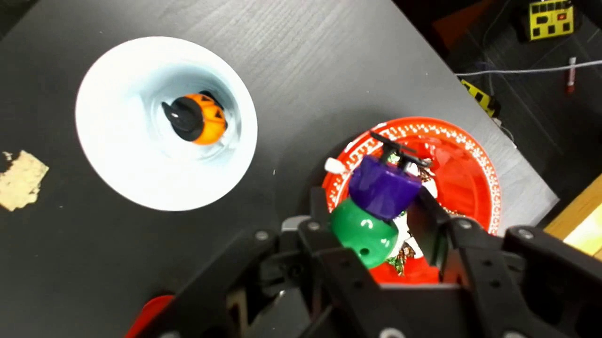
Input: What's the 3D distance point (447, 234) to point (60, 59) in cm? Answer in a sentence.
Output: The estimated distance from point (60, 59) to point (447, 234) is 31.7 cm.
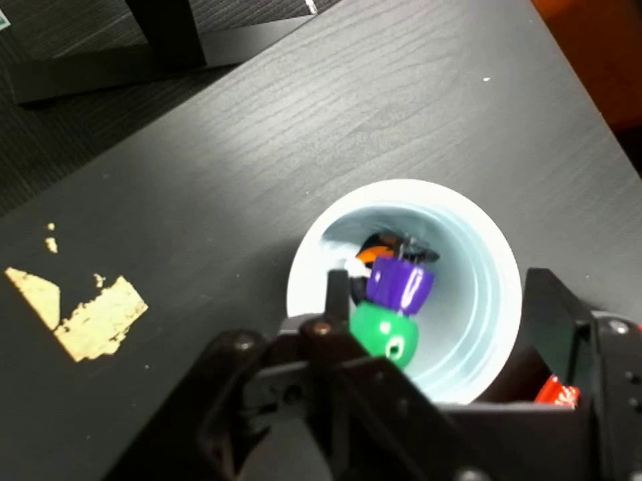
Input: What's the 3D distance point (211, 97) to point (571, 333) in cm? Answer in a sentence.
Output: The estimated distance from point (571, 333) to point (211, 97) is 24.2 cm.
